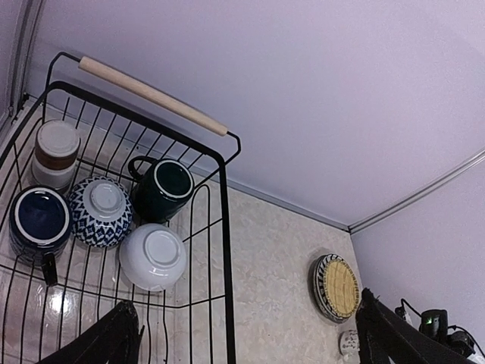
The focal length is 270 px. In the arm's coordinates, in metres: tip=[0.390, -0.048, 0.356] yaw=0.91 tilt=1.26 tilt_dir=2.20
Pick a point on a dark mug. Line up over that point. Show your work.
Dark mug: pixel (162, 191)
Spot straight below the gripper: (91, 339)
Error right in the picture ~ 0.036 m
Error up in the picture ~ 0.221 m
Picture right, in the arm's axes = (cos(yaw), sin(yaw)) = (cos(0.91), sin(0.91)) = (0.614, 0.790)
Picture up, in the arm's axes = (-sin(yaw), cos(yaw)) = (-0.790, 0.614)
Move = error right * picture right + error up * picture up = 0.036 * (0.614, 0.790) + 0.221 * (-0.790, 0.614) = (-0.152, 0.164) m
Goal = tip + move = (0.390, -0.048) + (-0.152, 0.164) = (0.238, 0.116) m
Distance to move = sqrt((-0.152)**2 + 0.164**2) = 0.224 m
Lined up to begin with (within 0.02 m)? 0.224 >= 0.02, so no
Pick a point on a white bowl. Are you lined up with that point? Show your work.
White bowl: pixel (152, 252)
Spot straight below the gripper: (91, 339)
Error right in the picture ~ 0.052 m
Error up in the picture ~ 0.139 m
Picture right, in the arm's axes = (cos(yaw), sin(yaw)) = (cos(0.91), sin(0.91)) = (0.614, 0.790)
Picture up, in the arm's axes = (-sin(yaw), cos(yaw)) = (-0.790, 0.614)
Move = error right * picture right + error up * picture up = 0.052 * (0.614, 0.790) + 0.139 * (-0.790, 0.614) = (-0.078, 0.126) m
Goal = tip + move = (0.390, -0.048) + (-0.078, 0.126) = (0.312, 0.078) m
Distance to move = sqrt((-0.078)**2 + 0.126**2) = 0.148 m
Lined up (within 0.02 m)? 0.148 >= 0.02, so no
